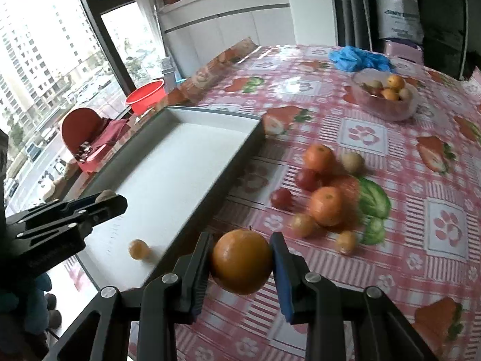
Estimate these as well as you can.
What's nearer the camera in this picture, the tray @ (176, 170) or the orange @ (327, 201)?
orange
teleop here, will the red tomato @ (306, 178) fit between the pads at 50 mm open? (Y/N)
Y
Which is nearer to the camera, would you say: the small brown-yellow fruit @ (346, 243) or the red tomato @ (306, 178)?
small brown-yellow fruit
